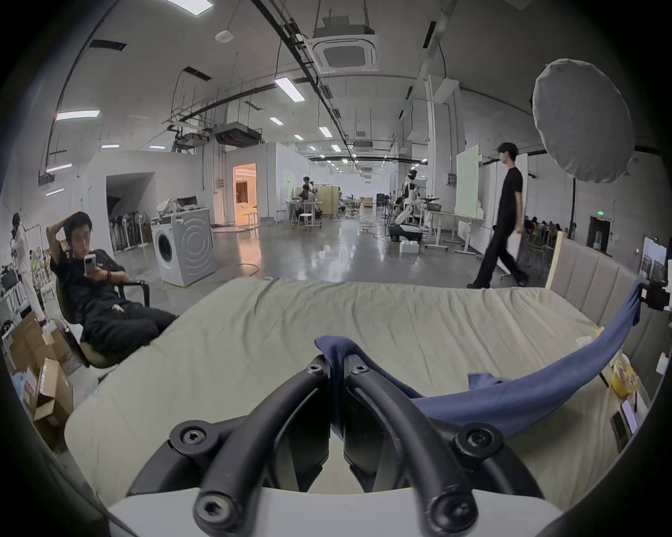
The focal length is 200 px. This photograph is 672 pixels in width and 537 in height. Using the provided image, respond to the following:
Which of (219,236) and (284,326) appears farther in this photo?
(219,236)

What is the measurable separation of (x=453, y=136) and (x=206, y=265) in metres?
6.752

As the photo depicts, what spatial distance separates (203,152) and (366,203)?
21.323 feet

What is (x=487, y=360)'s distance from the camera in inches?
16.92

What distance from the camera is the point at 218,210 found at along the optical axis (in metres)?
6.408

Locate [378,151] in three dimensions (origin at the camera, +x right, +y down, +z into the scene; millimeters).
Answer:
(1644, -4607, 6838)

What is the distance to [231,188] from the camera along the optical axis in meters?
6.490

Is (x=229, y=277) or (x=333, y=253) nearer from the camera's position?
(x=229, y=277)

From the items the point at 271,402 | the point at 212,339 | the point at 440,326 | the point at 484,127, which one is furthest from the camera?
the point at 484,127

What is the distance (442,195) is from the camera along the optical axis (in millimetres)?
4944

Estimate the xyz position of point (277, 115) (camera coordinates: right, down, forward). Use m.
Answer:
(-2.219, -5.780, 5.815)

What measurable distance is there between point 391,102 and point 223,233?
719.6cm

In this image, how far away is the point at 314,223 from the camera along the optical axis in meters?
5.963

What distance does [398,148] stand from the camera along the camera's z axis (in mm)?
6488

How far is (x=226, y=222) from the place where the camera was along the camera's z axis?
6.799m

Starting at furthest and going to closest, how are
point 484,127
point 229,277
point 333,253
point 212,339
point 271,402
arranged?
point 484,127 → point 333,253 → point 229,277 → point 212,339 → point 271,402

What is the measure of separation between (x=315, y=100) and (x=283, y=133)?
2.076 m

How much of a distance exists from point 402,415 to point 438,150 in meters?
6.447

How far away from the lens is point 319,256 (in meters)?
3.164

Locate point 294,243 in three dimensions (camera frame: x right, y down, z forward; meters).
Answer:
(-0.865, -0.544, 4.060)

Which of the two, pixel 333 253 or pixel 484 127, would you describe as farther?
pixel 484 127

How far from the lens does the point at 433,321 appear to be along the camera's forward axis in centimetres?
64.5

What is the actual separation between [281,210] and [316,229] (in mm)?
2099
